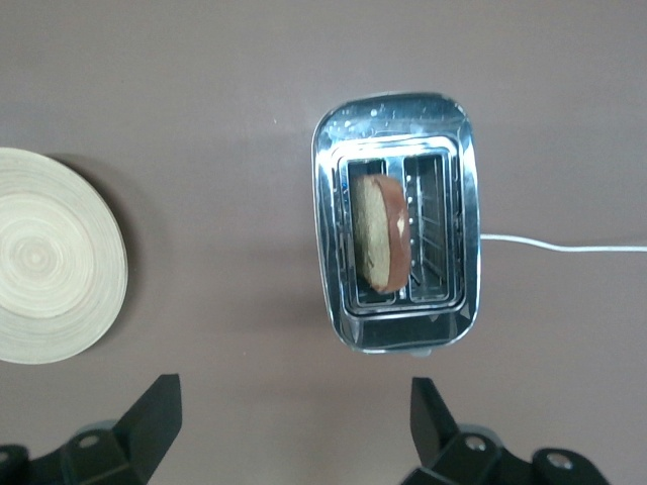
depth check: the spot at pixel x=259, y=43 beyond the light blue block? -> No light blue block in view.
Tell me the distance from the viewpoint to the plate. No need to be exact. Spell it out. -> Fifty-seven centimetres.
